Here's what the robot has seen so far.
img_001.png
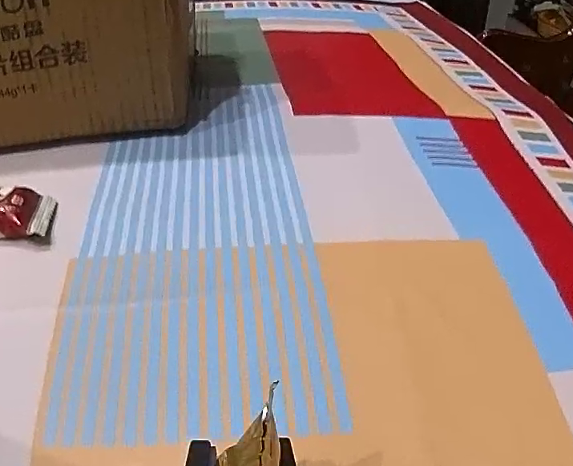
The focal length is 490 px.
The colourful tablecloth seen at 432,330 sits 17 centimeters from the camera.
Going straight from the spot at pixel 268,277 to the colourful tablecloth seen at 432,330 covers 6 centimeters.
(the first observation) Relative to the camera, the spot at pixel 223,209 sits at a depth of 22 centimeters.
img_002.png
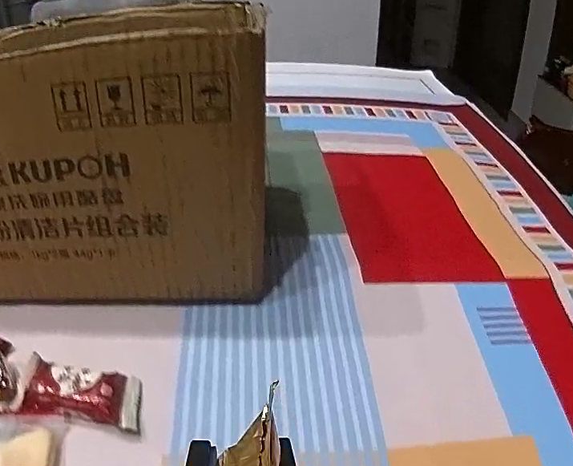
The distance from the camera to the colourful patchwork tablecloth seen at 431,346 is 26 centimeters.
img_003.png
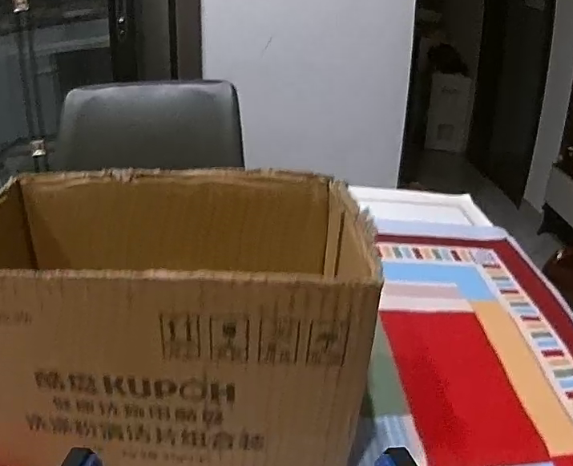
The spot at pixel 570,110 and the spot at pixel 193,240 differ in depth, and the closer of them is the spot at pixel 193,240.
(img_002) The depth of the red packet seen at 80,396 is 20 centimeters.
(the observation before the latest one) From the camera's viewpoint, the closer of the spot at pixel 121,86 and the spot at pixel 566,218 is the spot at pixel 121,86.
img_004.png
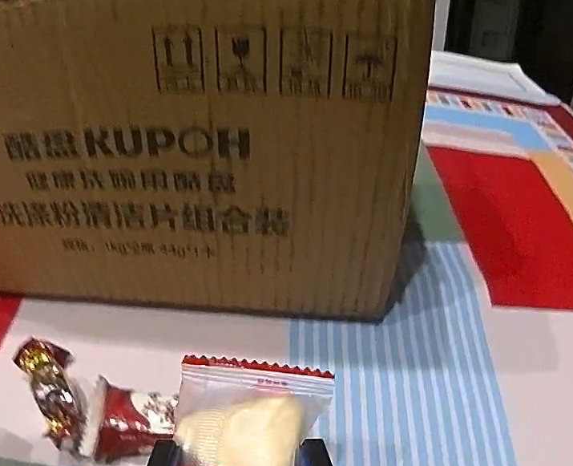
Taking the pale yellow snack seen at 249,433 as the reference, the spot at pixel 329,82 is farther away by 5 centimeters.
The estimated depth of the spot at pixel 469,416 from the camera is 19 centimeters.
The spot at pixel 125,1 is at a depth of 15 centimeters.
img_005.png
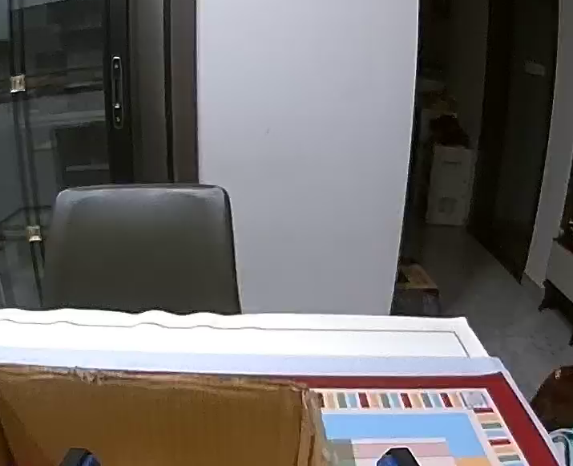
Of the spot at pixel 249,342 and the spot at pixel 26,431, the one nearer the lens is the spot at pixel 26,431.
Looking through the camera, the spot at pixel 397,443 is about 44 centimeters away.
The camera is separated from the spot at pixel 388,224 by 141 centimeters.
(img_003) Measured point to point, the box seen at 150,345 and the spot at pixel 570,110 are 252 centimeters apart.
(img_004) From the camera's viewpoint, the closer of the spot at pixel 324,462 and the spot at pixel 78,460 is the spot at pixel 324,462.
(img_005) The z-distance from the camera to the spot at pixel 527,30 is 256 centimeters.
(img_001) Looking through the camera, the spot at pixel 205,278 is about 19 centimeters away.
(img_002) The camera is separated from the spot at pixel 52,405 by 20 centimeters.
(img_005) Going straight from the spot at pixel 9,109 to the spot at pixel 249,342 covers 124 centimeters.
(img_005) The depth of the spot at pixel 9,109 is 136 centimeters.
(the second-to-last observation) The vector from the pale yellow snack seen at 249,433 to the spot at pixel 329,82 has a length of 11 centimeters.
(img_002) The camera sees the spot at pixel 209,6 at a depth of 31 centimeters.
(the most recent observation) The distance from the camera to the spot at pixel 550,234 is 232 centimeters.
